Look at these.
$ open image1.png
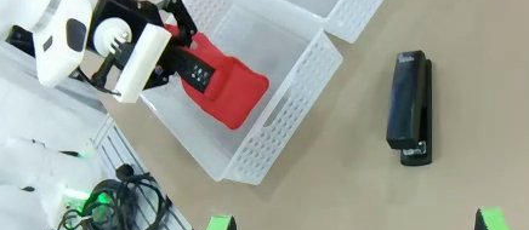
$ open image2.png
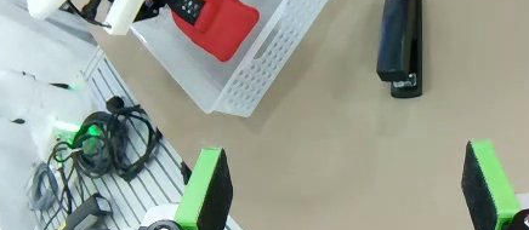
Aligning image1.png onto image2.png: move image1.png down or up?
up
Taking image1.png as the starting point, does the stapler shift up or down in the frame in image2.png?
up
